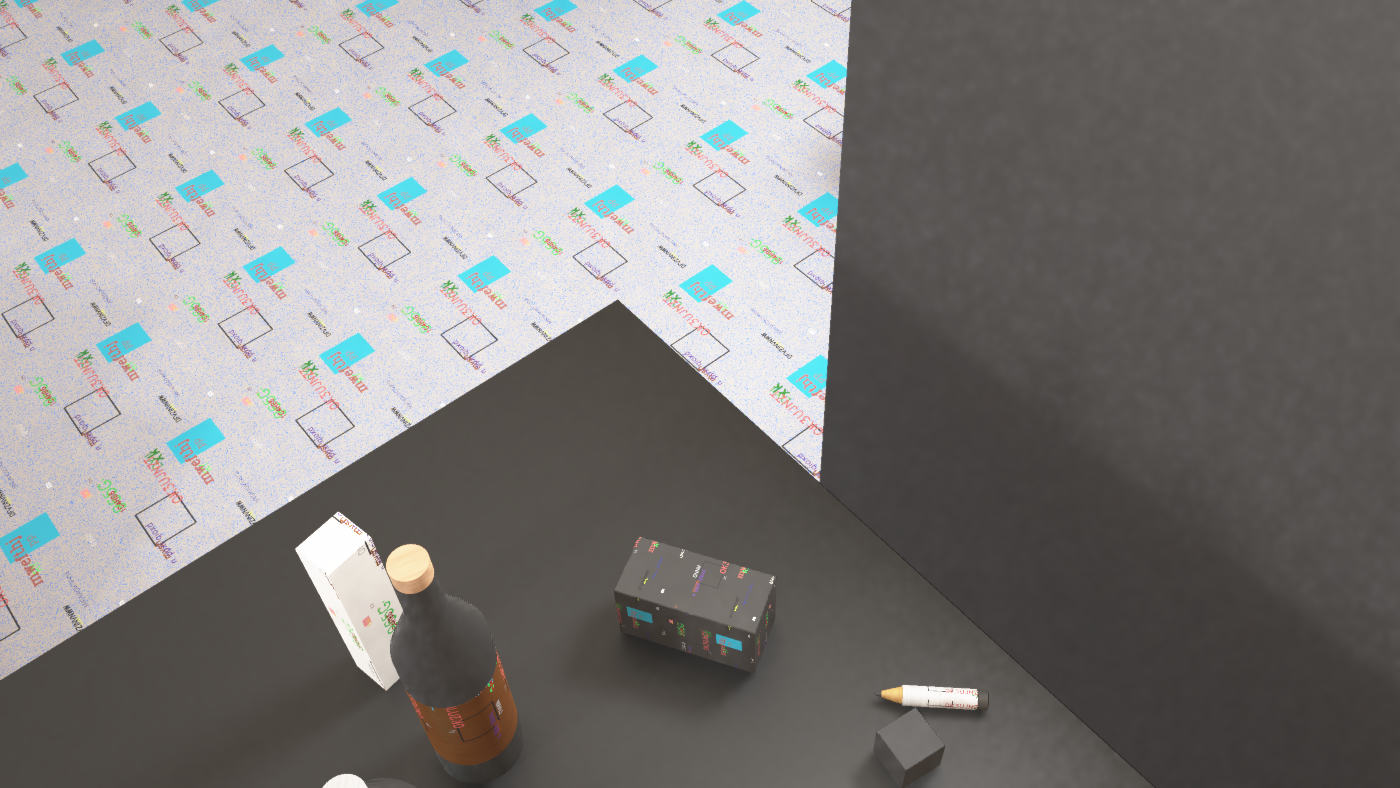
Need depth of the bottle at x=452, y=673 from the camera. 95.5 cm
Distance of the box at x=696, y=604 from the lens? 111.8 cm
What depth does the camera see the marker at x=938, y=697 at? 111.9 cm
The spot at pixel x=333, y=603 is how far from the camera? 105.9 cm
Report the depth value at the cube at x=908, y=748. 106.7 cm
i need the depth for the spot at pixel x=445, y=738 103.2 cm
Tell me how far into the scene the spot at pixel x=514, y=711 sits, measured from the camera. 108.2 cm
